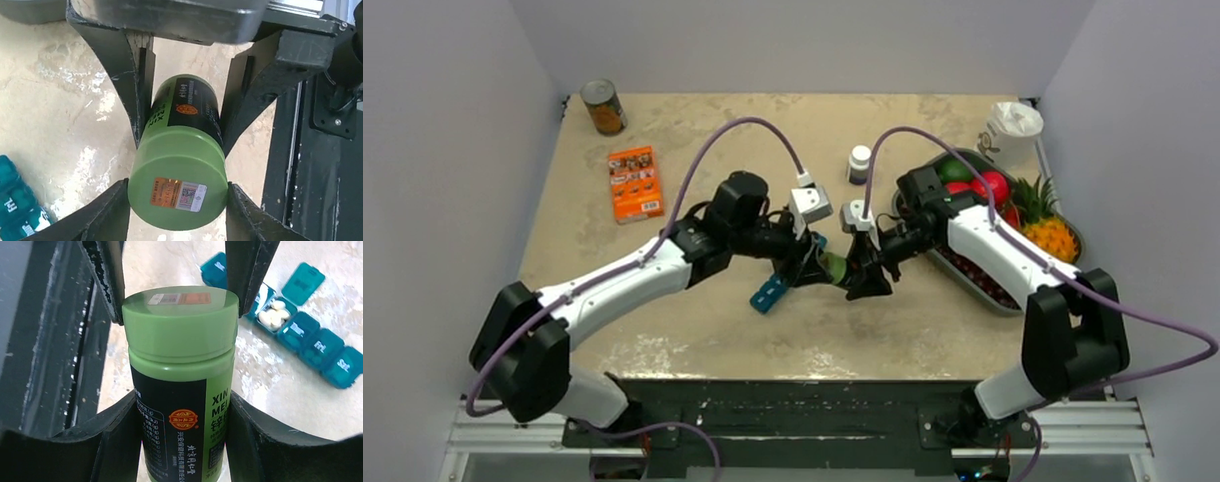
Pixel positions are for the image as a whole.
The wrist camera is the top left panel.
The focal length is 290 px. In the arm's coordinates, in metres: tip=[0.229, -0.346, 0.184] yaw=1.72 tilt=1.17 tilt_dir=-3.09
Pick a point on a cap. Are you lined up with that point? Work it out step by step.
Cap: at (175, 174)
Going straight down, the gripper lands at: (178, 190)
Gap right in the picture: about -0.004 m
Gap up in the picture: about 0.006 m
Picture right, in the arm's axes = (cos(yaw), sin(yaw)) = (cos(1.72), sin(1.72)) = (-0.149, 0.989)
Picture up, in the arm's axes = (-sin(yaw), cos(yaw)) = (-0.989, -0.149)
Move = gap right * picture right + gap up * picture up = -0.004 * (-0.149, 0.989) + 0.006 * (-0.989, -0.149) = (-0.005, -0.005) m
New position = tip + move = (0.229, -0.346) + (-0.005, -0.005) = (0.224, -0.351) m
Distance to move = sqrt((-0.005)^2 + (-0.005)^2) = 0.007 m
Lined up (within 0.02 m)? 0.007 < 0.02, so yes
